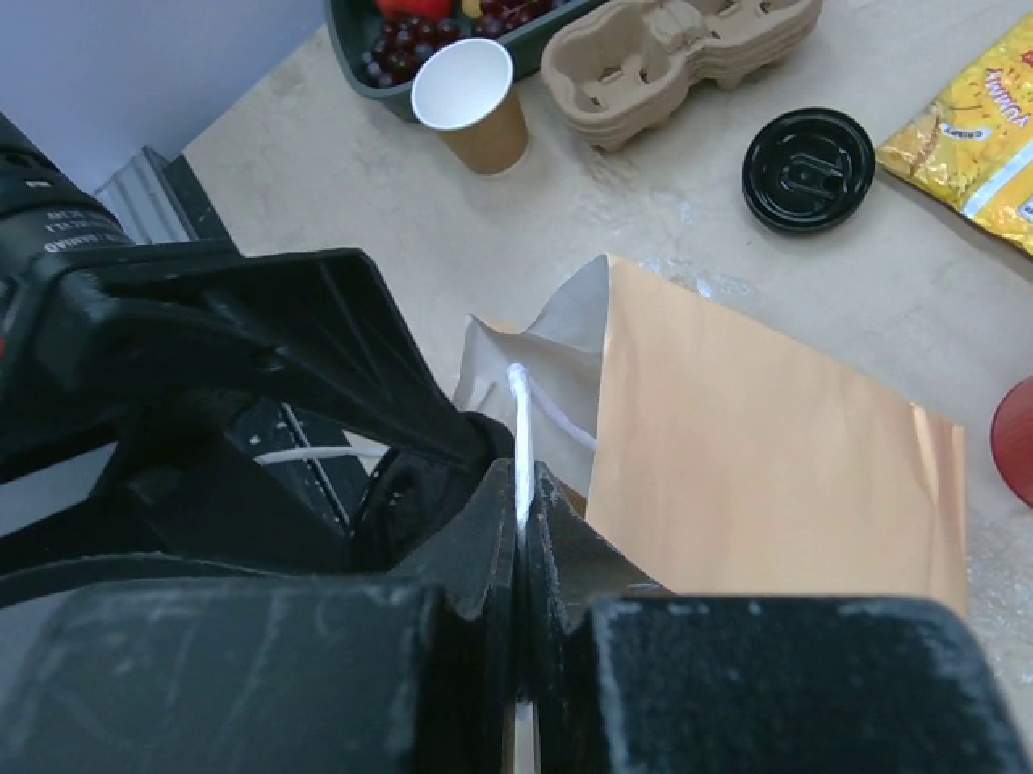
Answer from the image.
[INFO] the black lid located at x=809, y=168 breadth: 8.9 cm
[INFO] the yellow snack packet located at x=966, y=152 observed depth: 43.7 cm
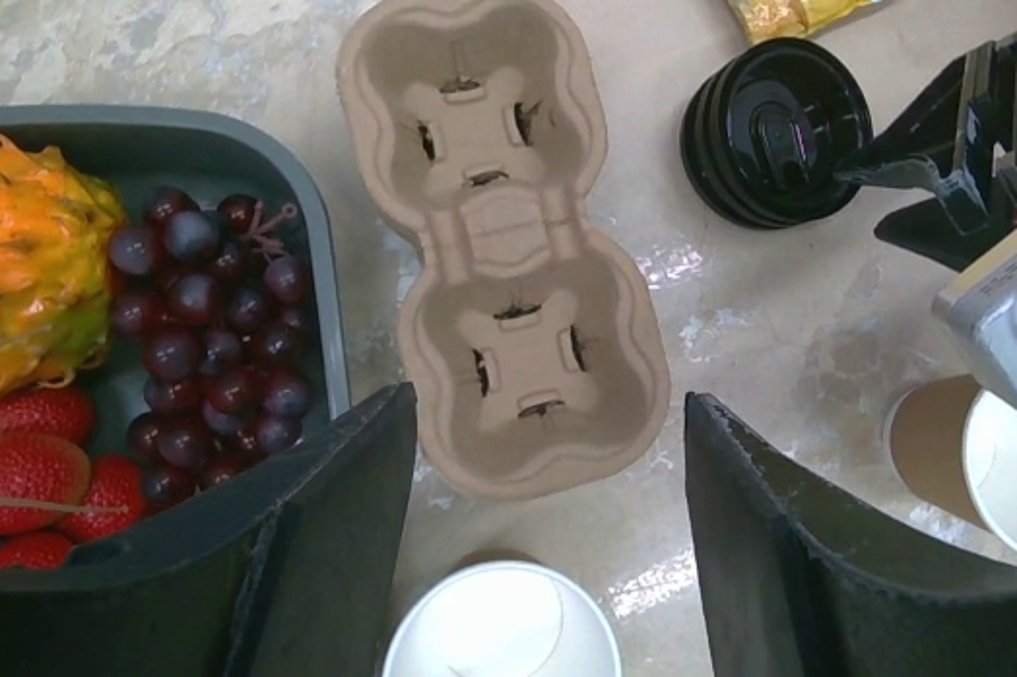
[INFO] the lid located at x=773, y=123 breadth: 9.5 cm
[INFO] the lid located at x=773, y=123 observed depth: 38.0 cm
